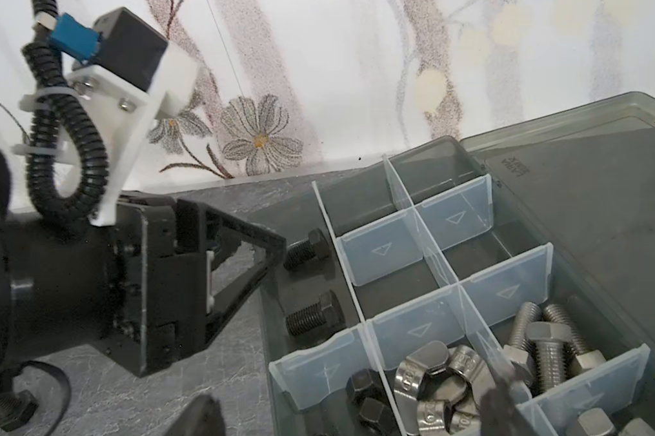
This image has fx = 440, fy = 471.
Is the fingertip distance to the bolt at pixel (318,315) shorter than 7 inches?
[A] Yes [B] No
B
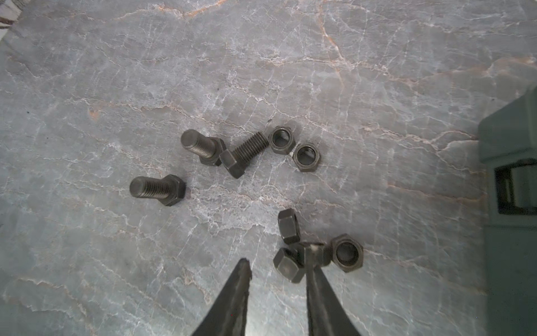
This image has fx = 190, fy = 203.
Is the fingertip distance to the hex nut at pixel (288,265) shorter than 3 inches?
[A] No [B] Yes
B
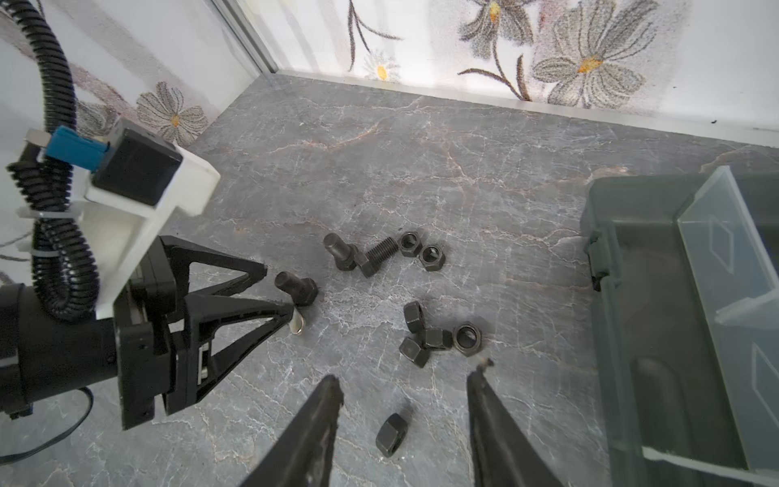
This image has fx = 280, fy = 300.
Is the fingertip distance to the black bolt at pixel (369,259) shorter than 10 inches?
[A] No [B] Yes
B
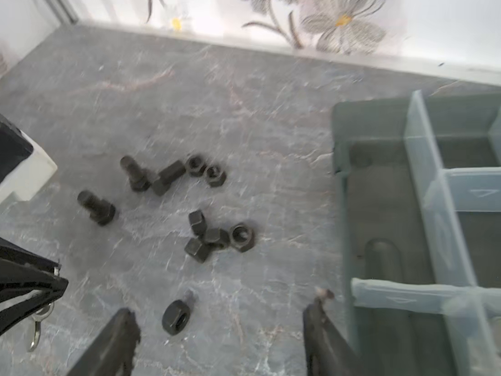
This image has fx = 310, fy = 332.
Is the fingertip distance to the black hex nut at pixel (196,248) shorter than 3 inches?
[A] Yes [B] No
B
